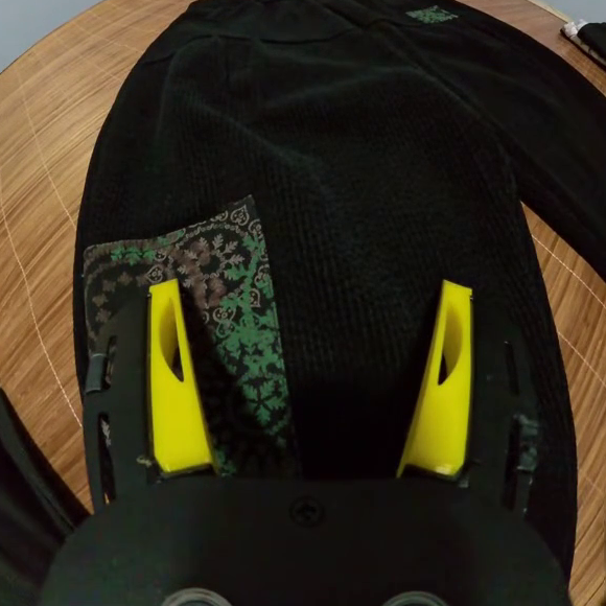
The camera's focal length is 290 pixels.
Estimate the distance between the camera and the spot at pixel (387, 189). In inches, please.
Approx. 9.1 inches.

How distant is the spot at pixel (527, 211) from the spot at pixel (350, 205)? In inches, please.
Approx. 7.6 inches.

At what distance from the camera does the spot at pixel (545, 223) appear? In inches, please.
Approx. 9.3 inches.

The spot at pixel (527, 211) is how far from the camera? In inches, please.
Approx. 9.4 inches.

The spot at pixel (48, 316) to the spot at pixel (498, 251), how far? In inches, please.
Approx. 16.2 inches.

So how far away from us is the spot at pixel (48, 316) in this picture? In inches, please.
Approx. 8.5 inches.

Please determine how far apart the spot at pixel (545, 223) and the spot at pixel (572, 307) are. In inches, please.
Approx. 3.6 inches.

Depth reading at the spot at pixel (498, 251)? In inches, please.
Approx. 8.5 inches.

